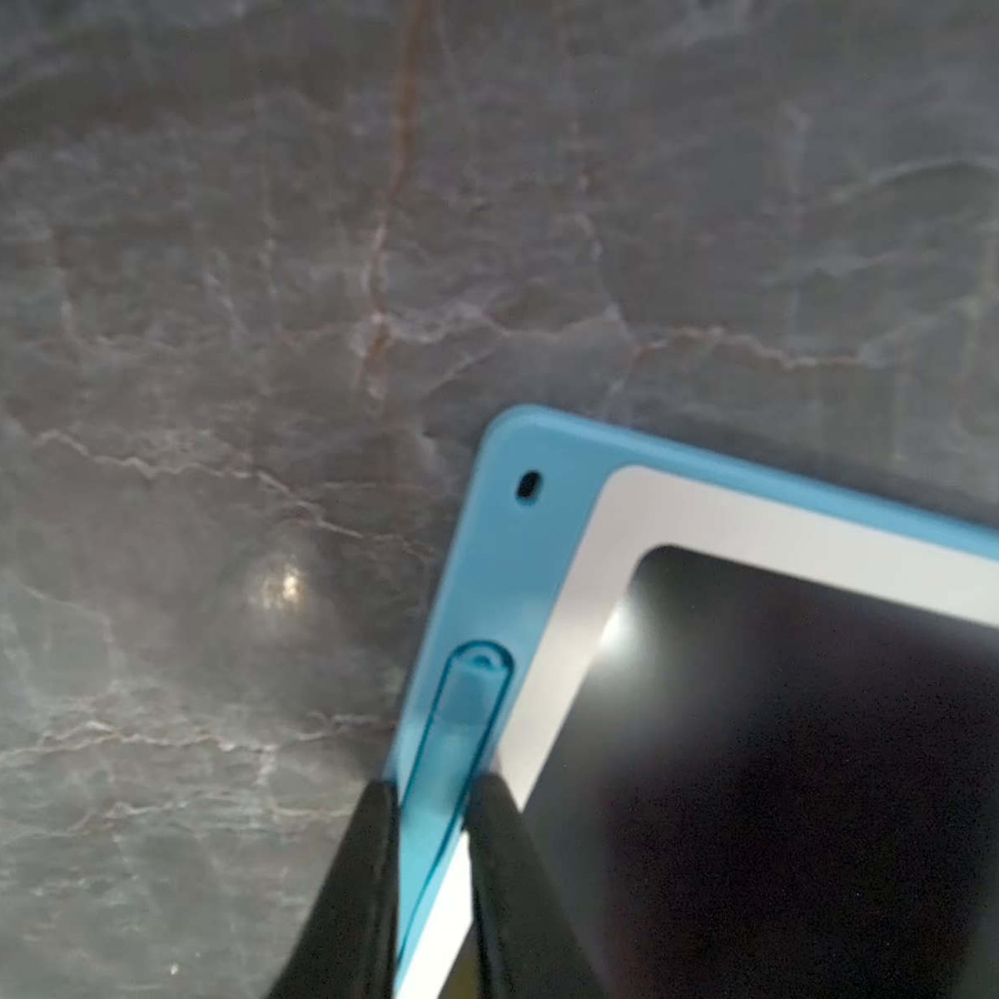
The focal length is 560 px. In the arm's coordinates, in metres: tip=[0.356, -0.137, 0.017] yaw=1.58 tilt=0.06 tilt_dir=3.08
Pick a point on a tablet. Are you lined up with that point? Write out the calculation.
Tablet: pixel (840, 723)
Going straight down, the gripper lands at: (418, 808)
Offset right in the image ≈ 0.065 m
Offset up in the image ≈ 0.020 m
Image right, in the arm's axes = (cos(yaw), sin(yaw)) = (cos(1.58), sin(1.58)) = (-0.009, 1.000)
Image up, in the arm's axes = (-sin(yaw), cos(yaw)) = (-1.000, -0.009)
Move = offset right × image right + offset up × image up = 0.065 × (-0.009, 1.000) + 0.020 × (-1.000, -0.009) = (-0.021, 0.065) m
Goal = tip + move = (0.356, -0.137) + (-0.021, 0.065) = (0.335, -0.072) m
Distance to move = √((-0.021)² + 0.065²) = 0.068 m
Lined up (within 0.02 m)? 0.068 ≥ 0.02, so no
